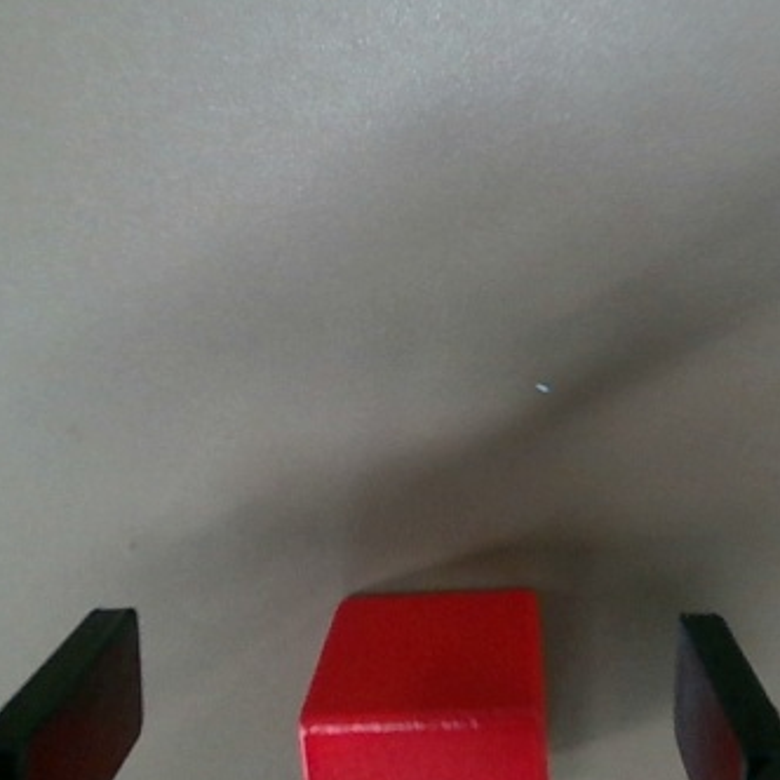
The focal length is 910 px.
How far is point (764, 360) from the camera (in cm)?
20.2
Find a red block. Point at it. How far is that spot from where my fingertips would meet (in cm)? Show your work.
Where the fingertips would meet: at (410, 633), depth ≈ 16.4 cm
Red block: at (421, 724), depth ≈ 16.7 cm
Forward = object depth − fingertip depth = 16.7 − 16.4 = 0.3 cm
Right of the fingertips ≈ 0.2 cm
Down from the fingertips ≈ 1.8 cm
Straight-line distance = √(forward² + right² + down²) = √(0.3² + 0.2² + 1.8²) = 1.8 cm
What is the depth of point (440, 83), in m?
0.191
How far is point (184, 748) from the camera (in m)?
0.229
